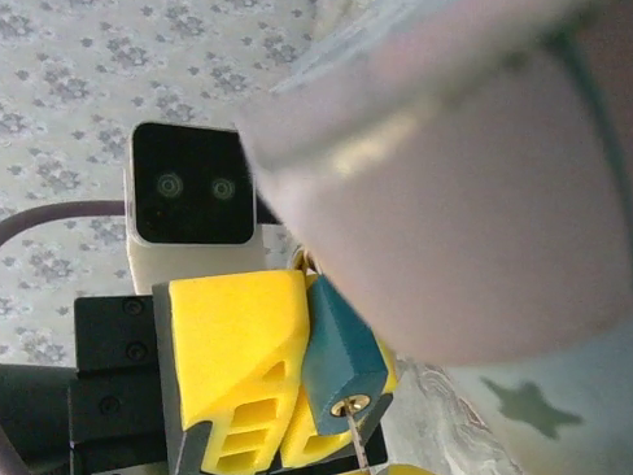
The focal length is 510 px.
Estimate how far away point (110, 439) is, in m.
0.154
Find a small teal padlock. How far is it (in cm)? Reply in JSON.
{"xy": [344, 367], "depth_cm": 9.7}
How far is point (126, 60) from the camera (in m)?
0.660
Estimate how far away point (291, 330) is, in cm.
10.5
